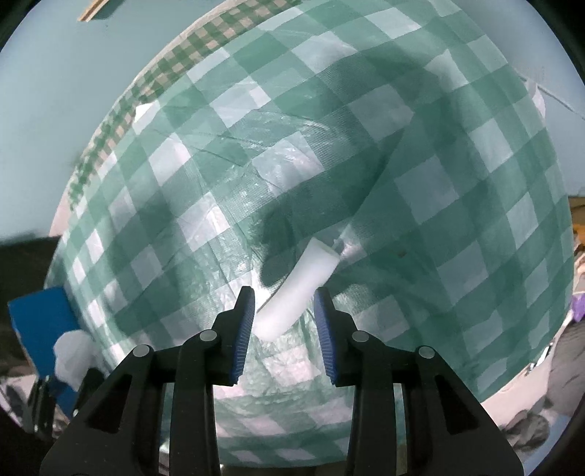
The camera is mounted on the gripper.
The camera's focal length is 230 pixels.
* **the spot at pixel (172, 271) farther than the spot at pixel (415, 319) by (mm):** 37
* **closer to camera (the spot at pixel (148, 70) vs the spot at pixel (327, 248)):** spot at pixel (327, 248)
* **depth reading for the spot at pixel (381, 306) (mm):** 127
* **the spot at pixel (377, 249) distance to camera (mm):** 125
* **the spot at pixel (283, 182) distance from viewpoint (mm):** 134
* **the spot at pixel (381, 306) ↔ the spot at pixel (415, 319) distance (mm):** 28
